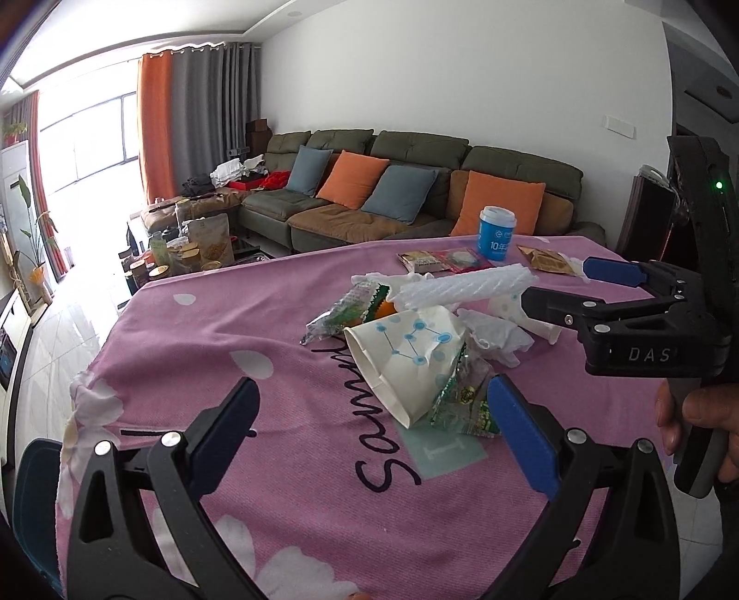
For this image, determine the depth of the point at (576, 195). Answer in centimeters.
112.3 centimeters

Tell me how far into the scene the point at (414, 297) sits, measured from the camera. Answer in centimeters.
22.3 centimeters

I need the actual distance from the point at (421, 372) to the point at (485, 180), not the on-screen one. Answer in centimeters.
136.7 centimeters

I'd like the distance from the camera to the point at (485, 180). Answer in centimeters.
125.5 centimeters

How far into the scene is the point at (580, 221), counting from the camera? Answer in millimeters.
1257 millimeters

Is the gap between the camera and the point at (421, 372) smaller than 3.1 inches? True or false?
False

